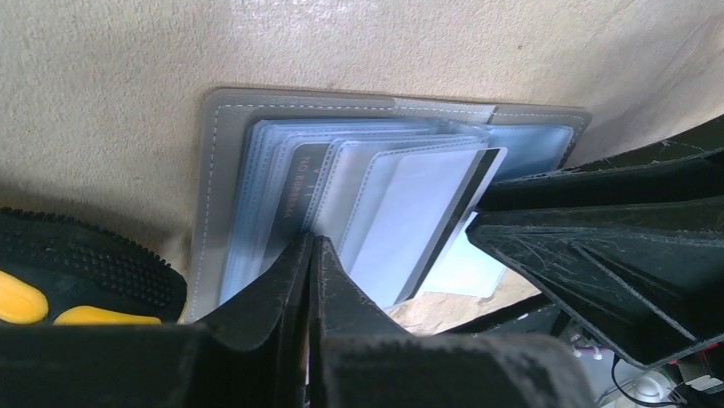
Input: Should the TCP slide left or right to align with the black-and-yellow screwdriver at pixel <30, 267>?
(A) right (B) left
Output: B
